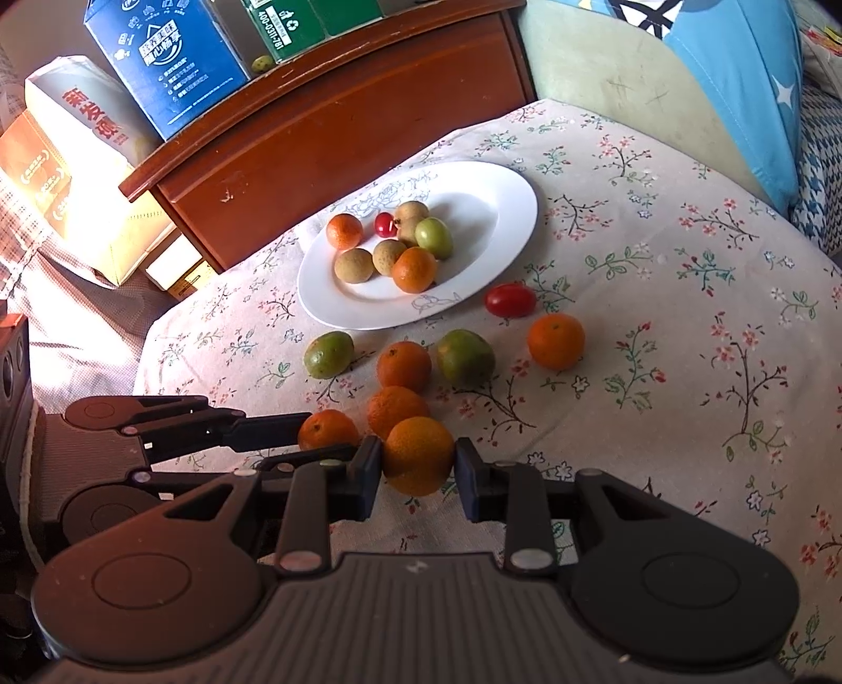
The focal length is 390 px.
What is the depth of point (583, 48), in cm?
26.9
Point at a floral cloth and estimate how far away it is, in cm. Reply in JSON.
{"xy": [703, 393], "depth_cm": 15.3}
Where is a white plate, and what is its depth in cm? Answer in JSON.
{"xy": [487, 205], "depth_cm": 29.7}
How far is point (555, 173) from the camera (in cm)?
28.9
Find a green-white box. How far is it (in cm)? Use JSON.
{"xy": [296, 31], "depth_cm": 26.3}
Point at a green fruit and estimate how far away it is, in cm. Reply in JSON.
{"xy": [329, 354], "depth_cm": 24.2}
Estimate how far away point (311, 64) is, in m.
0.294
